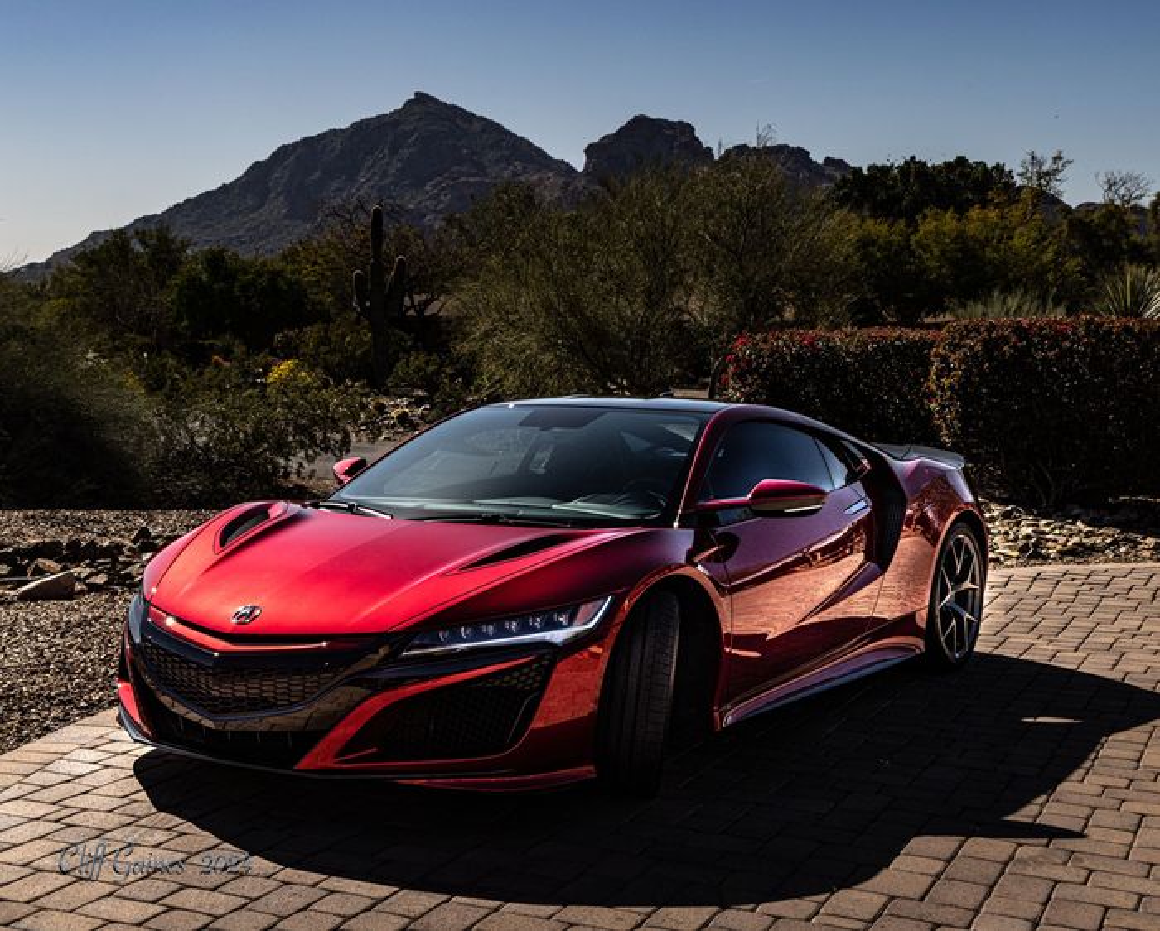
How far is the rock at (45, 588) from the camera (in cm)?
921.9
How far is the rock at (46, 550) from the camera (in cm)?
1087.5
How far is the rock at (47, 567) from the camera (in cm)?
1029.7
